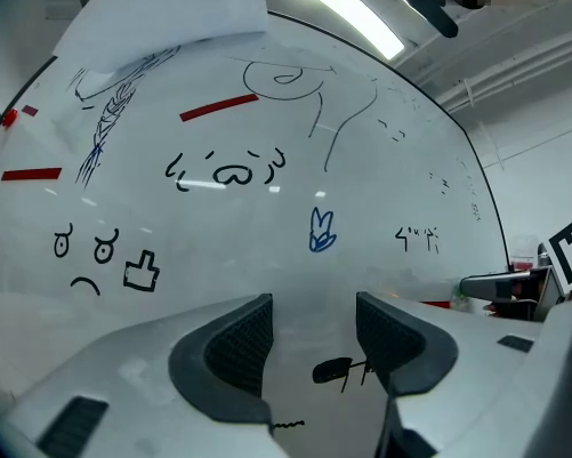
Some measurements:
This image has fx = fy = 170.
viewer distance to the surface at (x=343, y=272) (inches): 5.3
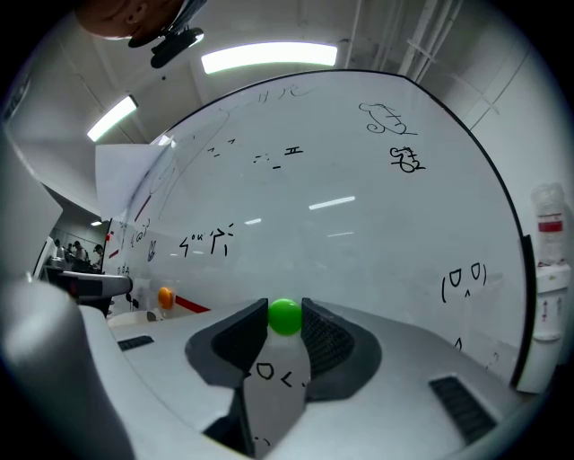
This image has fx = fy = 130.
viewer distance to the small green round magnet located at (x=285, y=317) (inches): 4.0
